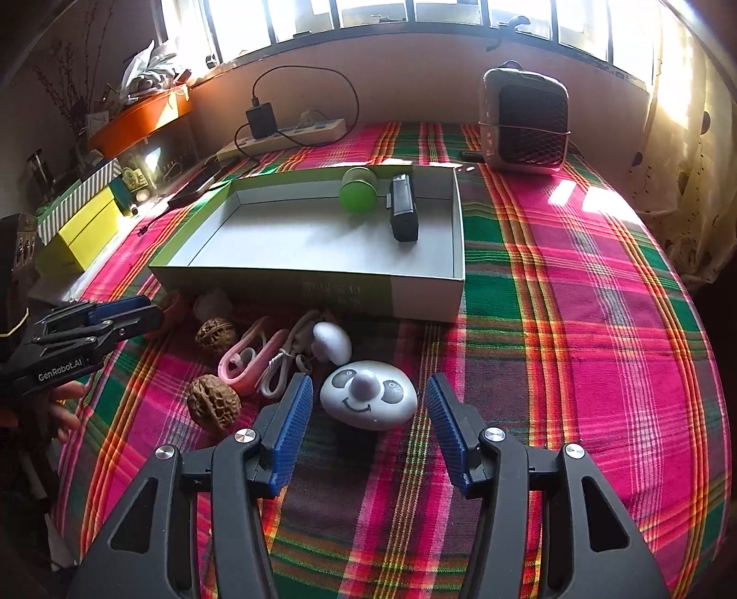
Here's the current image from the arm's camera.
Prompt: If every pixel's x were replaced by width minus x, which side would the plaid cloth at (576,335) land on, right or left?
Response: left

Prompt: To get the plaid cloth at (576,335) centred in the shot as soon as possible, should the camera turn left or right?
Response: right

